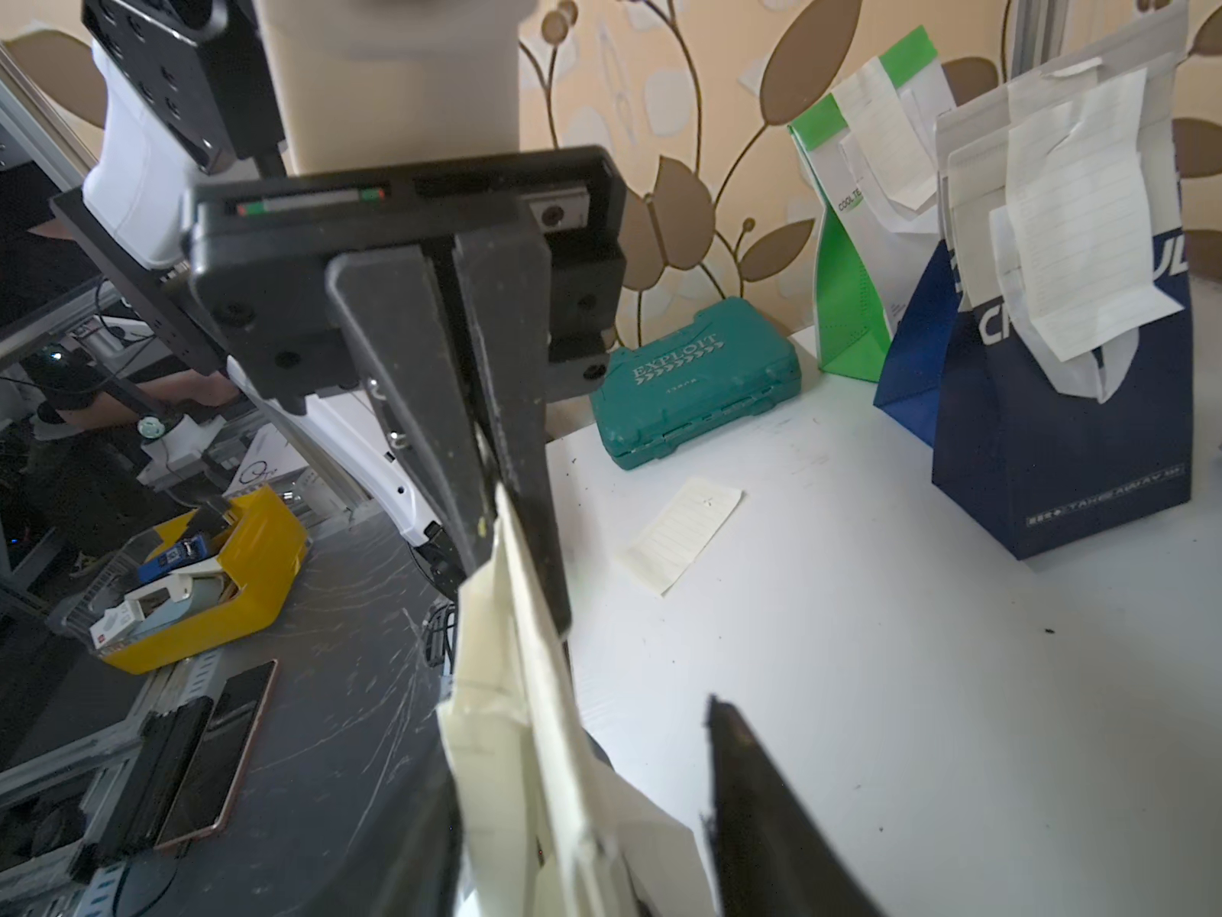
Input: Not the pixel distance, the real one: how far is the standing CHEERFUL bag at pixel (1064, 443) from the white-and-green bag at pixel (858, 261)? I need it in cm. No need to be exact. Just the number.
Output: 24
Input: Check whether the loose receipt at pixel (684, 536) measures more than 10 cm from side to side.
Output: no
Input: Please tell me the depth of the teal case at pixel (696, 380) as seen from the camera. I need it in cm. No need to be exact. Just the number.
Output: 61
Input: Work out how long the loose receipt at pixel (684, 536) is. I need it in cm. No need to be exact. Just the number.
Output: 13
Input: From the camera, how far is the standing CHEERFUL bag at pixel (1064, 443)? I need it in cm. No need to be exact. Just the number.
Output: 35
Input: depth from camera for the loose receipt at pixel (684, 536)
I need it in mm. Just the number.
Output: 522
